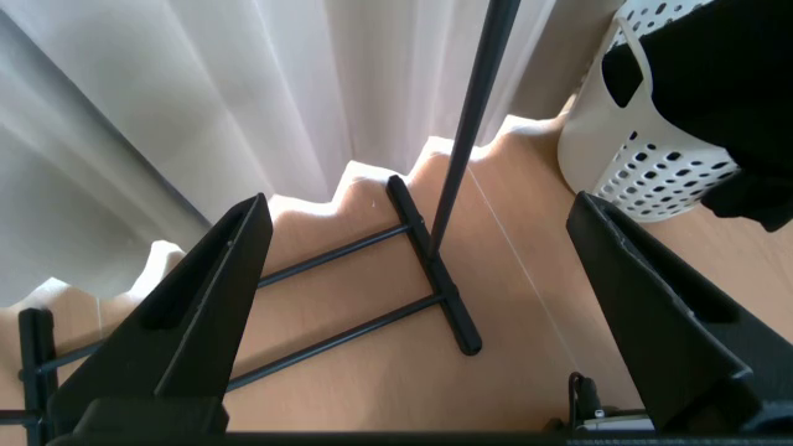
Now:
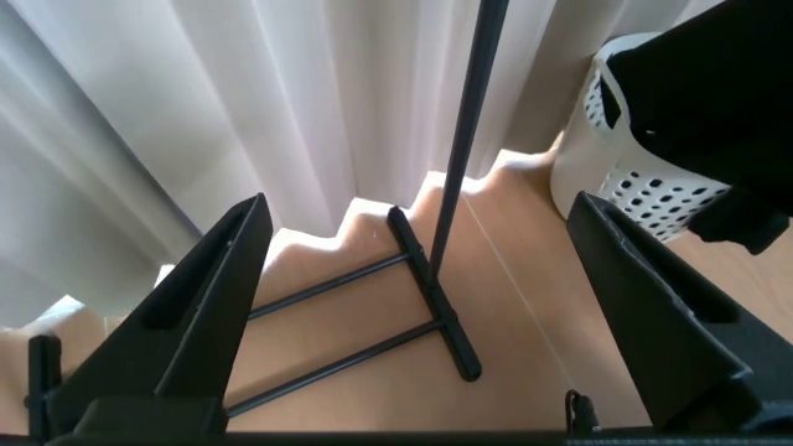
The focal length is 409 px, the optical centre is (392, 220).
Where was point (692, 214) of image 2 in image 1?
[707, 189]
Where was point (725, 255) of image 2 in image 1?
[738, 231]
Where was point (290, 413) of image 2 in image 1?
[288, 386]
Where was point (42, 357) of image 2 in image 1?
[34, 331]
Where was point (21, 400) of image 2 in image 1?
[16, 374]
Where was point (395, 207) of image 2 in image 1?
[395, 175]
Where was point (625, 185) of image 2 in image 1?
[639, 157]
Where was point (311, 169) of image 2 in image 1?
[306, 137]
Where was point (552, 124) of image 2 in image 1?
[562, 88]
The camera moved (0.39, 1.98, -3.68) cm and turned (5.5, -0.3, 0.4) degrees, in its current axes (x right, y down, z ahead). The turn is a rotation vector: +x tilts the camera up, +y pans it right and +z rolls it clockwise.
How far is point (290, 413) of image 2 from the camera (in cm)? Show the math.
Match in image 1: (288, 386)
Lens distortion: small
Corrected for the turn = (288, 386) rotated by (-5.5, 0.3, -0.4) degrees = (287, 434)
Disparity in y = 434 - 413 = 21 px
Pixels from centre = 434 - 220 = 214 px
Depth = (focal length * move down - pixels from centre * move ahead) / disparity = (409 * 1.98 - 214 * (-3.68)) / 21 = (809.82 - (-787.52)) / 21 = 1597.34 / 21 = 76.1 cm
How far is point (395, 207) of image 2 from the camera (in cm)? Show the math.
Match in image 1: (395, 175)
Lens distortion: small
Corrected for the turn = (395, 175) rotated by (-5.5, 0.3, -0.4) degrees = (397, 214)
Disparity in y = 214 - 207 = 7 px, too small to triangulate
Depth by eye: about 94.9 cm
